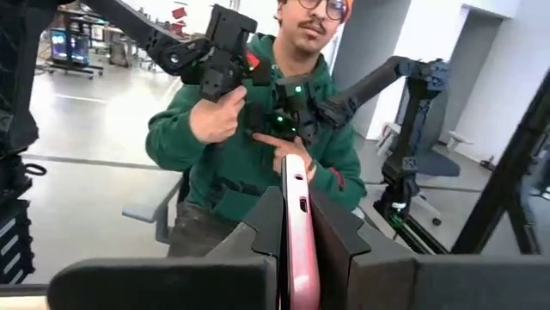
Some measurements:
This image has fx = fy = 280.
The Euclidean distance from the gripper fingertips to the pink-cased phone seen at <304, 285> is 43 mm.
